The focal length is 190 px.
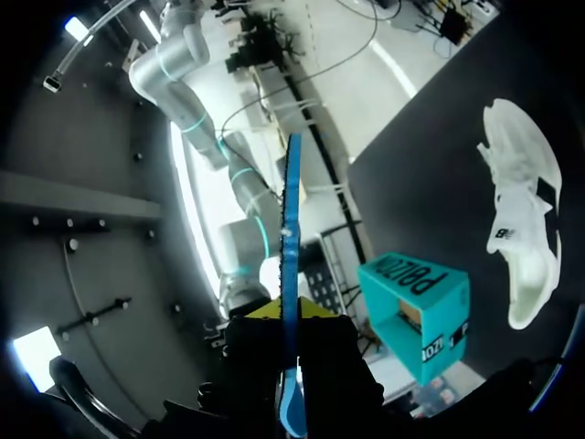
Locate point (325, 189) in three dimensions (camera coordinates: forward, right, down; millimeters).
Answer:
(2891, 507, -529)

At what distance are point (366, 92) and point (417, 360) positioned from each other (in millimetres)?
1978

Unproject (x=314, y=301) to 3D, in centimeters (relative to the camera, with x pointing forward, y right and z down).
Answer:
(273.0, 33.3, 115.5)

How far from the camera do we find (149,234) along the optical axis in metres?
2.475

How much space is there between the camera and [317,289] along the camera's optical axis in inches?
107.65

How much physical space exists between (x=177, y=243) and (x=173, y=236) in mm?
147

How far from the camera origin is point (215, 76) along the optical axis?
10.038 feet

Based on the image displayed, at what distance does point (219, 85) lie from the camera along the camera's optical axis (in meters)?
3.077

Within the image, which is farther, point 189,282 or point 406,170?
point 189,282

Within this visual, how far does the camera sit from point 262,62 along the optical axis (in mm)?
2434

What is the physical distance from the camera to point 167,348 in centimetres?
186.7

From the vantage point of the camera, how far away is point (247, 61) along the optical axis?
2502 millimetres

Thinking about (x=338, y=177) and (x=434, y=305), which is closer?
(x=434, y=305)

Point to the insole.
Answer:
(291, 210)

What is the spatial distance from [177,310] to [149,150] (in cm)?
289.8

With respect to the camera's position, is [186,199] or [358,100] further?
[186,199]

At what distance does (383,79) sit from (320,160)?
2.066m

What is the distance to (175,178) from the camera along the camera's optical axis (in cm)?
261.9
